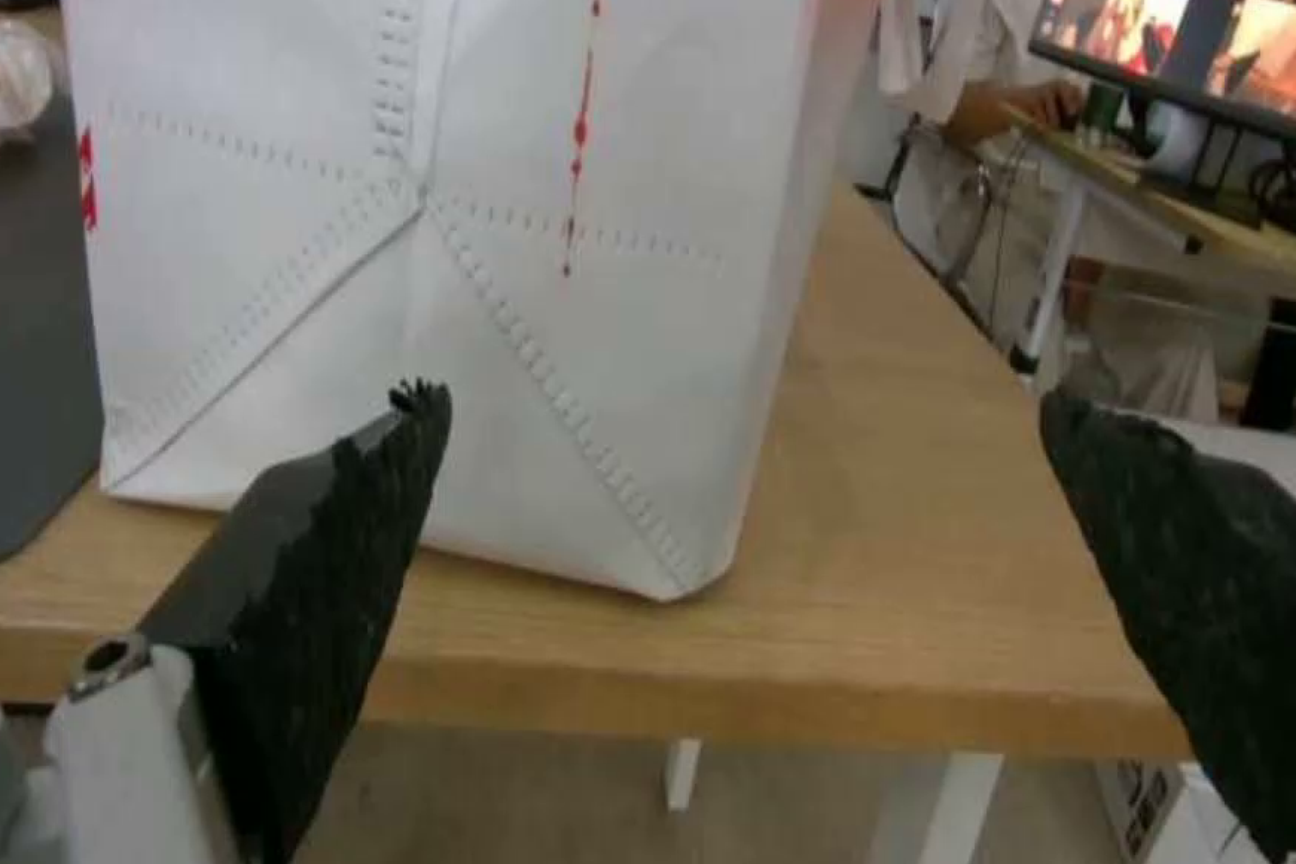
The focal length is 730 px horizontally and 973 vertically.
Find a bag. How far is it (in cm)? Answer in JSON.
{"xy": [482, 136], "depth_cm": 19.6}
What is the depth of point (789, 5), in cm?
19.0
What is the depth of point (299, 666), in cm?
8.0
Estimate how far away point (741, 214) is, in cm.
20.7
